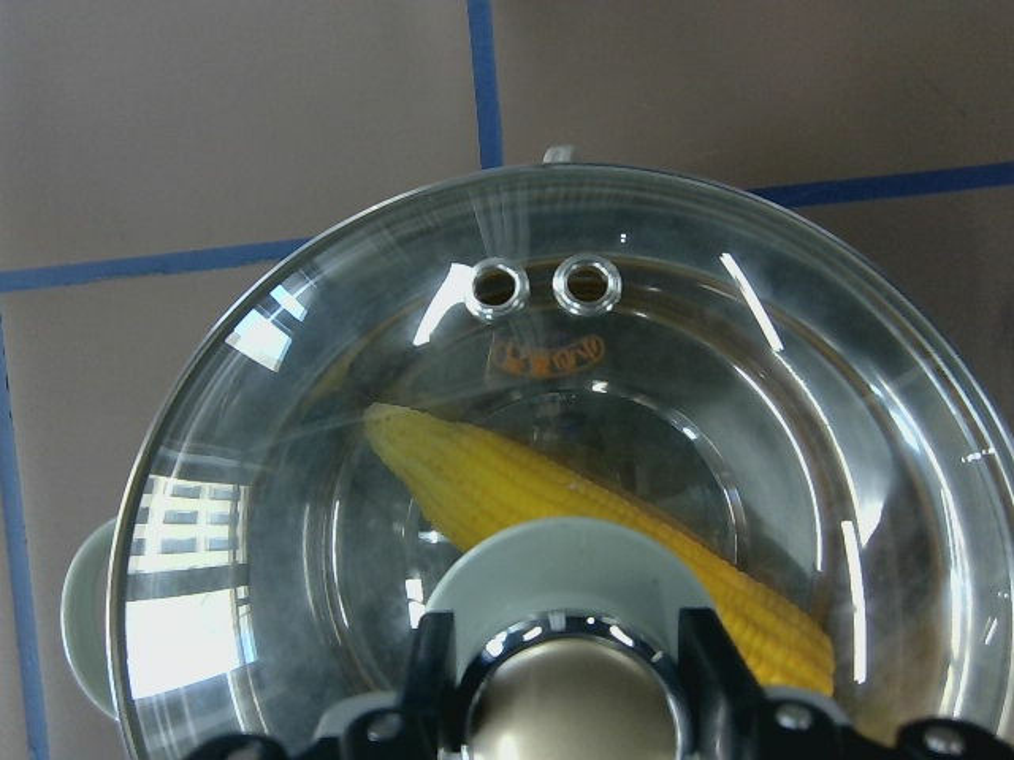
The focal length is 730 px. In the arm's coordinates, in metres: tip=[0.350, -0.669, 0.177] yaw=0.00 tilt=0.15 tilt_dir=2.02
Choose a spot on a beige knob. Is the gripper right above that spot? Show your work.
Beige knob: pixel (571, 714)
Going straight down, the gripper lands at: (566, 650)
Error right in the picture ≈ 0.001 m
Error up in the picture ≈ -0.002 m
Picture right, in the arm's axes = (cos(yaw), sin(yaw)) = (cos(0.00), sin(0.00)) = (1.000, 0.000)
Picture up, in the arm's axes = (-sin(yaw), cos(yaw)) = (0.000, 1.000)
Move = error right × picture right + error up × picture up = 0.001 × (1.000, 0.000) + (-0.002) × (0.000, 1.000) = (0.001, -0.002) m
New position = tip + move = (0.350, -0.669) + (0.001, -0.002) = (0.351, -0.671) m
Length of the move = √(0.001² + (-0.002)²) = 0.002 m
Lined up (within 0.02 m)? 0.002 < 0.02, so yes
